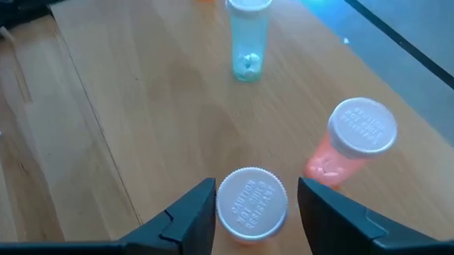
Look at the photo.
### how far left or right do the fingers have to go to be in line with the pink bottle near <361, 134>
Right by 1.6 in.

